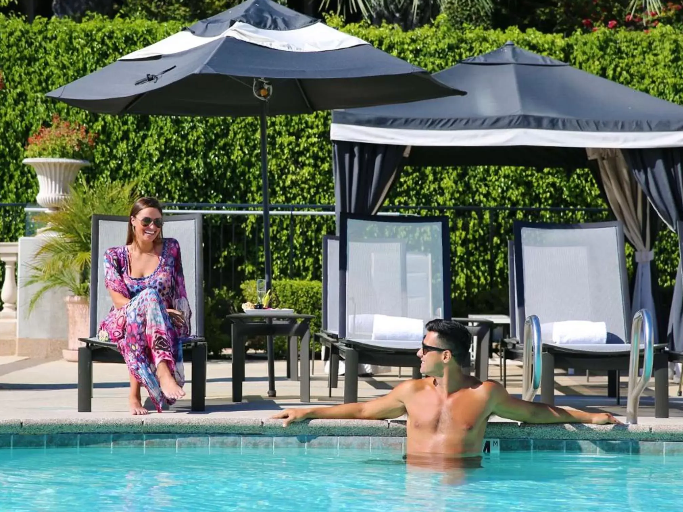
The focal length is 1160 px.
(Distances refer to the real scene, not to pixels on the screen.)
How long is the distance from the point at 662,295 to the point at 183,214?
454 cm

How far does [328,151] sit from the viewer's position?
40.7 ft

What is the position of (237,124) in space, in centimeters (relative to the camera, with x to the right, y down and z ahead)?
(-110, -139, 1224)

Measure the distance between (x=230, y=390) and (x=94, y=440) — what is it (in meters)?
1.96

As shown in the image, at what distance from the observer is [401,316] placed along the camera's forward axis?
7.35m

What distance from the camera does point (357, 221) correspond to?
752 centimetres

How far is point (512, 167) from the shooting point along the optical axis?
38.7 ft

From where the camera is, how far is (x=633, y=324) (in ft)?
19.4

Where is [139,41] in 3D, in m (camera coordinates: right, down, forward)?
(-2.17, -2.30, 12.41)

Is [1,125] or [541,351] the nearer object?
[541,351]

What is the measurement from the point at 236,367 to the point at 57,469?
1559 mm

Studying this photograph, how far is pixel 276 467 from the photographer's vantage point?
18.6 feet

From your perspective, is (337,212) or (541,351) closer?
(541,351)

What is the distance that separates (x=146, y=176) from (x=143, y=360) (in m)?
6.20

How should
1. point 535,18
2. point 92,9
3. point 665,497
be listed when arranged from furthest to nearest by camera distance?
point 535,18
point 92,9
point 665,497

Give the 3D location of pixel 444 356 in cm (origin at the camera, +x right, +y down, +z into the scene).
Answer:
(48, 47, 541)

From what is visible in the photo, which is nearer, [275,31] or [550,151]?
[275,31]

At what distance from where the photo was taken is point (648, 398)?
24.9ft

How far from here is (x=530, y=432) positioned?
595 centimetres

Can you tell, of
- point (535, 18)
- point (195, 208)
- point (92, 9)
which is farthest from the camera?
point (535, 18)

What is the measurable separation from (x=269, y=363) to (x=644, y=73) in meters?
6.95

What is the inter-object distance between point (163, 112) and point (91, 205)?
6.19 ft

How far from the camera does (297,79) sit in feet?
26.4
